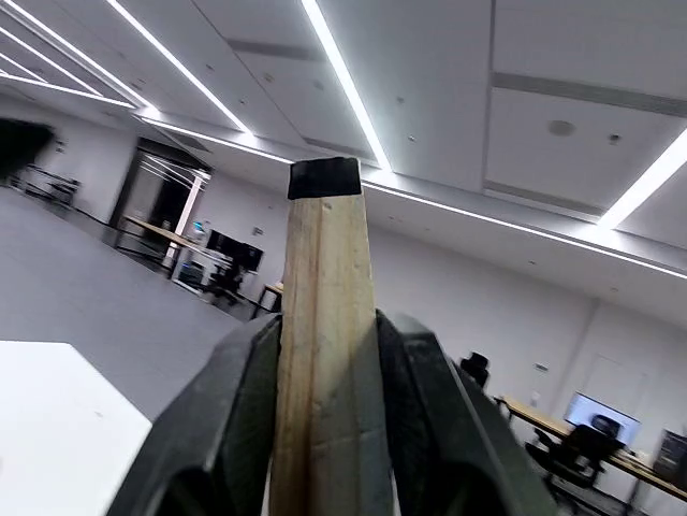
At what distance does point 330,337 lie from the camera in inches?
3.41

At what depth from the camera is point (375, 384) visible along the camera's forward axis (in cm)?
8.3

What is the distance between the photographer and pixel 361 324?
0.298 ft

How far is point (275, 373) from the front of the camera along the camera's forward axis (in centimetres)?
8.3

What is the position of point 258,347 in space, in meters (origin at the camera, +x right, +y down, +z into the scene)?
(-0.019, 0.015, 0.077)

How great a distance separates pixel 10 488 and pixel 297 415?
48.2cm

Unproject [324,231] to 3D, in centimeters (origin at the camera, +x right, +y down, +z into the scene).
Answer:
(-0.5, -1.6, 10.1)

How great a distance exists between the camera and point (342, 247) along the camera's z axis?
0.328ft

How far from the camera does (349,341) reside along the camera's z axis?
0.287 feet

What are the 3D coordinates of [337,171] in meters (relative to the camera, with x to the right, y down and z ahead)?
(-0.001, -0.039, 0.115)

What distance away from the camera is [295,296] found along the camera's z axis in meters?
0.093

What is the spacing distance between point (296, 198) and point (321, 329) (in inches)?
1.86

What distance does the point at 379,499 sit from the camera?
0.247 feet

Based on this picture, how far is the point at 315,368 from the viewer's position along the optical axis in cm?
8.3

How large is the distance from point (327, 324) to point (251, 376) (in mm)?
25
